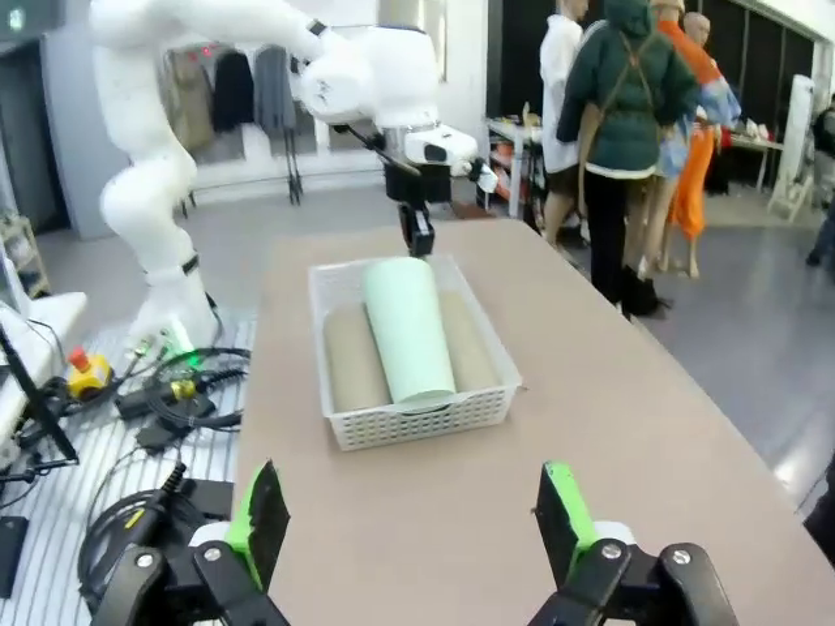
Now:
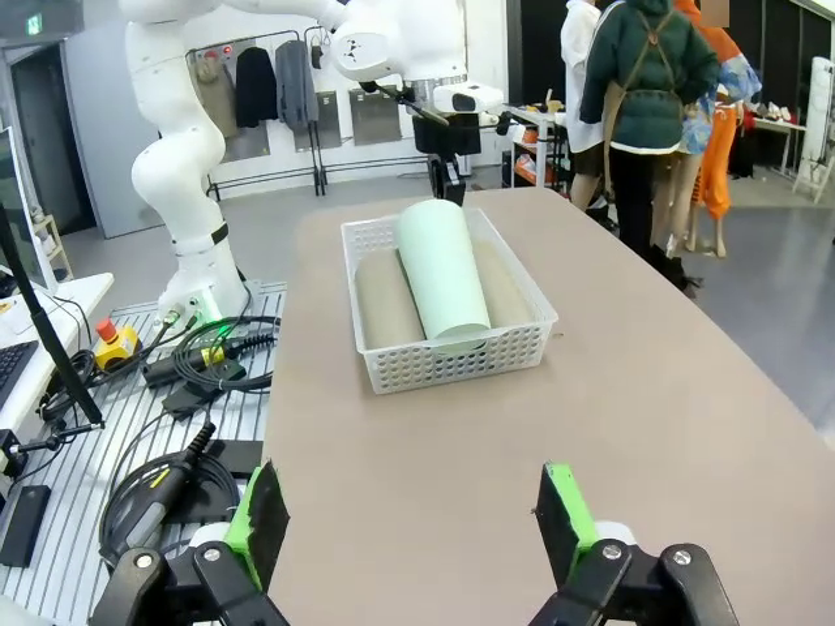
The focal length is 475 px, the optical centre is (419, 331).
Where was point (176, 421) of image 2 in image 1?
[149, 456]
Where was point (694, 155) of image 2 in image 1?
[670, 178]
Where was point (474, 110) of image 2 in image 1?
[445, 161]
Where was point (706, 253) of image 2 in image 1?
[678, 274]
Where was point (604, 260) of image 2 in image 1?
[573, 304]
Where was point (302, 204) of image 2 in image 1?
[276, 212]
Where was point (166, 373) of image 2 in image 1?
[138, 406]
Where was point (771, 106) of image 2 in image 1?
[749, 123]
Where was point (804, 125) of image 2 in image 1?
[781, 144]
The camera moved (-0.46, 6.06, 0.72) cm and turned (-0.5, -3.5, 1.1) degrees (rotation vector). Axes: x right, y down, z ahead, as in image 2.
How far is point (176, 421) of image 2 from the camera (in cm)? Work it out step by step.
In image 1: (149, 456)
Lens distortion: too large to triangulate
Estimated depth: about 68.8 cm
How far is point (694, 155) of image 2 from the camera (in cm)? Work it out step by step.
In image 1: (670, 178)
Lens distortion: too large to triangulate
Estimated depth: about 188.2 cm
